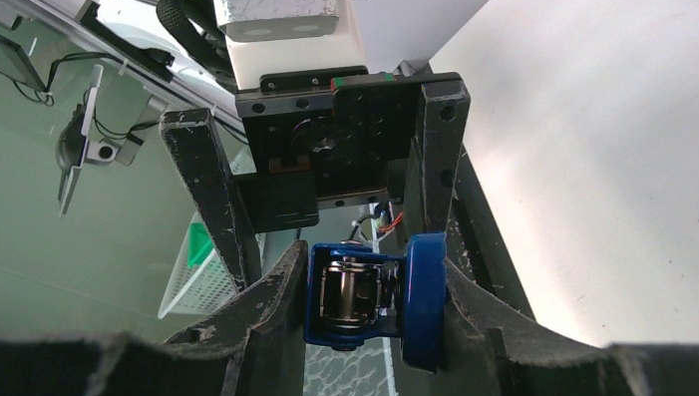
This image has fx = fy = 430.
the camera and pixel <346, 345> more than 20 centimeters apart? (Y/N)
N
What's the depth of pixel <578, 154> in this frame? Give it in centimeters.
about 37.8 centimeters
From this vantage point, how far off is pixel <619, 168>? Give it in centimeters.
about 33.9 centimeters
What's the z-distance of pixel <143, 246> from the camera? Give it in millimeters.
about 1297 millimeters
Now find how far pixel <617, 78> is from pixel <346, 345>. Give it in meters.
about 0.398 meters
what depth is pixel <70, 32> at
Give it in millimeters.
about 715 millimeters
